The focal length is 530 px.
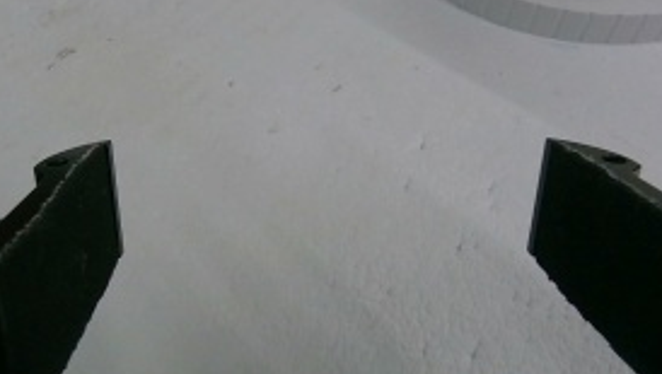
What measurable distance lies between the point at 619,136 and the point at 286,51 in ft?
0.434

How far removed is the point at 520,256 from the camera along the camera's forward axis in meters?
0.174

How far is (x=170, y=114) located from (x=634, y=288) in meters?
0.169

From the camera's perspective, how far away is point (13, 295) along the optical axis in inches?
2.53

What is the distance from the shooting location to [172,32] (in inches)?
9.19

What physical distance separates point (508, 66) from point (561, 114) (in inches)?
1.19

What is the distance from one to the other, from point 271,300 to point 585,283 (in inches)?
3.69

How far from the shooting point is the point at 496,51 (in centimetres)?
22.7

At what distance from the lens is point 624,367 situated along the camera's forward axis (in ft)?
0.511

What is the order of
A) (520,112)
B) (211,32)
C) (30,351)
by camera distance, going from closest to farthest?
(30,351) < (520,112) < (211,32)

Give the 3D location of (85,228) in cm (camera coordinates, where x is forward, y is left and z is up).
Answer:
(8.3, 4.0, -0.7)

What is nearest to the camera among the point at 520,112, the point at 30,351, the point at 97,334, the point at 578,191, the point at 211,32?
the point at 30,351

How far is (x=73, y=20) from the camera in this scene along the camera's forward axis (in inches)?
9.38

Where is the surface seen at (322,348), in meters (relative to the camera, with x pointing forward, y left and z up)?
(0.155, 0.003, -0.046)

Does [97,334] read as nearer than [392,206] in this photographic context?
Yes

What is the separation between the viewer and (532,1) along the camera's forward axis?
22.6 cm

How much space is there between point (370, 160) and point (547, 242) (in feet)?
0.316

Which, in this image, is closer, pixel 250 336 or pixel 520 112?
pixel 250 336

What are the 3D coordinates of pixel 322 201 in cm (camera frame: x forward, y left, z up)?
(18.4, 0.3, -0.5)

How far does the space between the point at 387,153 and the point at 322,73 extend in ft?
0.158

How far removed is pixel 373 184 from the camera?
188 mm

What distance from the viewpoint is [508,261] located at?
0.568 ft

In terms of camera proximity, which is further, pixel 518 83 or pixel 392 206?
pixel 518 83
